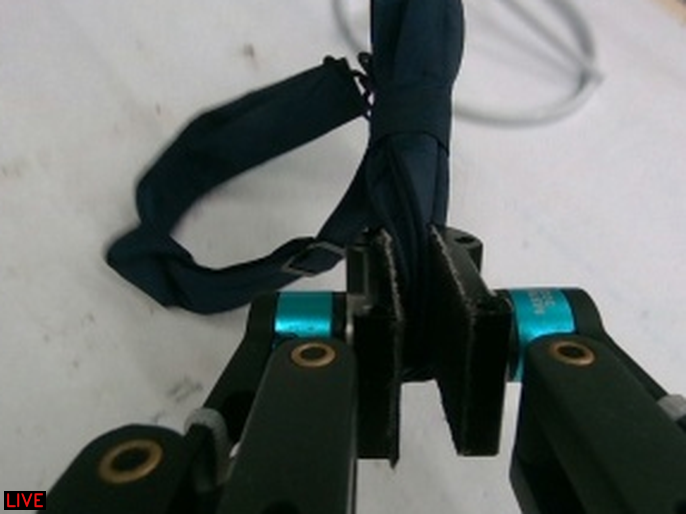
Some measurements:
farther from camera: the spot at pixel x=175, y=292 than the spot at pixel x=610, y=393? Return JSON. {"value": true}
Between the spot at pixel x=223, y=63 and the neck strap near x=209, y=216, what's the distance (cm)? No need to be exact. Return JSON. {"value_cm": 8}
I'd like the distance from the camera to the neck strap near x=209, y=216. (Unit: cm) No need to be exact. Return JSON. {"value_cm": 18}
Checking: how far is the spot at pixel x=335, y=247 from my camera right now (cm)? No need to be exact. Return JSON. {"value_cm": 15}
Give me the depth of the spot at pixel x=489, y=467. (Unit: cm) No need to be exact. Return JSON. {"value_cm": 15}
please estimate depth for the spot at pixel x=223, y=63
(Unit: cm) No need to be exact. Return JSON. {"value_cm": 22}
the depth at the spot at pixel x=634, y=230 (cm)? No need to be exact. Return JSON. {"value_cm": 21}
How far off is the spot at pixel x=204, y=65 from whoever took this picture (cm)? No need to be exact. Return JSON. {"value_cm": 22}
